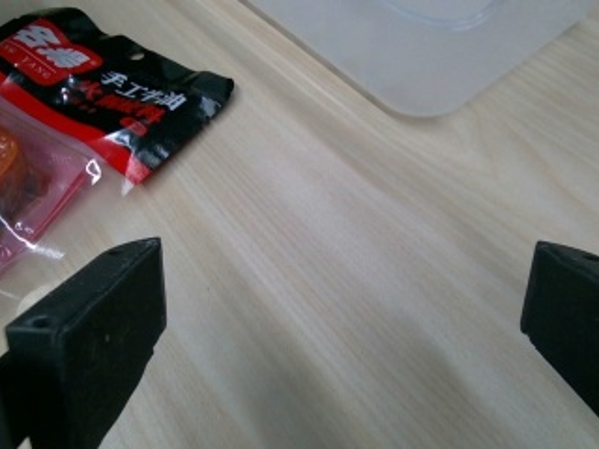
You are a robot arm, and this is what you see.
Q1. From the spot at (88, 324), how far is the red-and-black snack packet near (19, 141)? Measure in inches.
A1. Approximately 5.0 inches.

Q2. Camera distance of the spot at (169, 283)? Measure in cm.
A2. Close to 14.0 centimeters.

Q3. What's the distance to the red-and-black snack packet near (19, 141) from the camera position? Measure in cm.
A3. Close to 15.5 centimeters.

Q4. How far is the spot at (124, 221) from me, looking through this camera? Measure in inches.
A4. Looks like 6.0 inches.

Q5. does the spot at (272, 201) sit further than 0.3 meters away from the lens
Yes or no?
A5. No

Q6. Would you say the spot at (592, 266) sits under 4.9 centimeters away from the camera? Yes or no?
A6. No

